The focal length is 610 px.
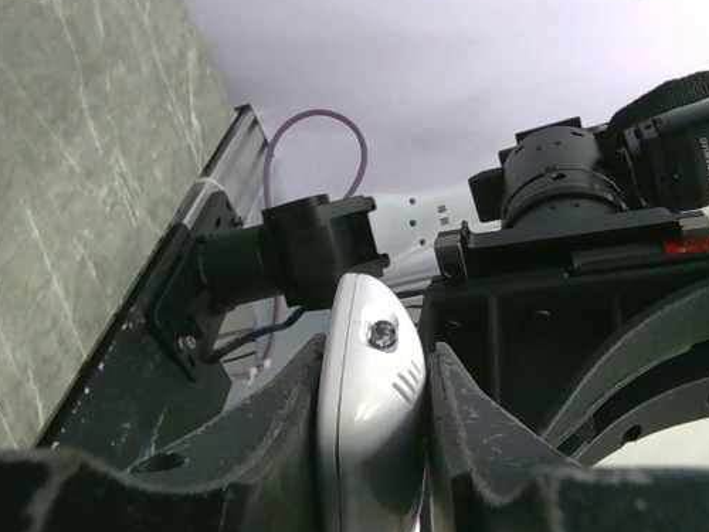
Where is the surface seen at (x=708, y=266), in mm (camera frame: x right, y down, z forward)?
(106, 0, 174)

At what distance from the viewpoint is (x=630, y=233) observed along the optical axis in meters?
0.19

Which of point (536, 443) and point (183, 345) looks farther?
point (183, 345)

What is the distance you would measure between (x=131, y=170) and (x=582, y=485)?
0.49 metres

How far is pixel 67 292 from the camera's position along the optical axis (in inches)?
14.94

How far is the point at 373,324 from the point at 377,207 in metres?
0.38

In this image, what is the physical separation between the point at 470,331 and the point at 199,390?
338mm

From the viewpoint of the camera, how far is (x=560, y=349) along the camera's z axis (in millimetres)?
187

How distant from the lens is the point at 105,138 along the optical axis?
1.499 ft

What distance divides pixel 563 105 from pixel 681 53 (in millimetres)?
149

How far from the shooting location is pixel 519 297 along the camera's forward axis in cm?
19.2

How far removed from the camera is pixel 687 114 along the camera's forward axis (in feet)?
0.81

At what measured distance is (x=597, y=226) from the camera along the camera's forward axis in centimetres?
19.3

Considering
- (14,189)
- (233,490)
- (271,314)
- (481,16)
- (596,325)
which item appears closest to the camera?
(233,490)

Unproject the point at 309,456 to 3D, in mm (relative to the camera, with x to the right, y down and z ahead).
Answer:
(-7, 31, 102)

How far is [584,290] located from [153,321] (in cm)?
33.3

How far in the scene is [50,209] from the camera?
38.4cm

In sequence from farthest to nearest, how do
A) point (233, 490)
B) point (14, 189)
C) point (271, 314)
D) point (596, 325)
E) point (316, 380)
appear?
point (271, 314)
point (14, 189)
point (596, 325)
point (316, 380)
point (233, 490)

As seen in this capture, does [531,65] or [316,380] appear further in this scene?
[531,65]

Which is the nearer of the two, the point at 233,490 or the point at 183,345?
the point at 233,490

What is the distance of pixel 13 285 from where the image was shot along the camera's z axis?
342 mm

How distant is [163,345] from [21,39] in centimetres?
21.5

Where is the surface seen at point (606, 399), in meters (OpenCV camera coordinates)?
(0.077, 0.041, 0.180)
